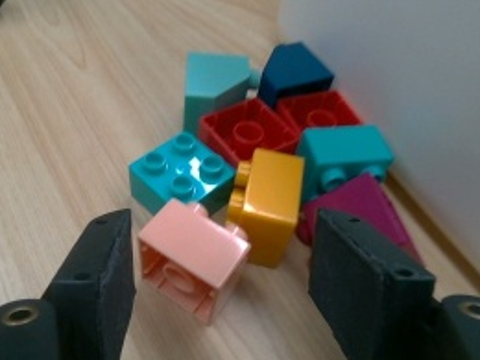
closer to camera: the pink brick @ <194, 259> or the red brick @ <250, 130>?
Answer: The pink brick.
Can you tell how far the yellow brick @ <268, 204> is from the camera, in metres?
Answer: About 0.137 m.
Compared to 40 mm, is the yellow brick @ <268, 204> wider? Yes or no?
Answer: No.
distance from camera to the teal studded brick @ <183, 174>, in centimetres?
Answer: About 15.4 cm.
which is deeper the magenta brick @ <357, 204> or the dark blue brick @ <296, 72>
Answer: The dark blue brick.
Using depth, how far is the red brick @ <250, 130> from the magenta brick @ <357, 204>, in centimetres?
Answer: About 5.6 cm.
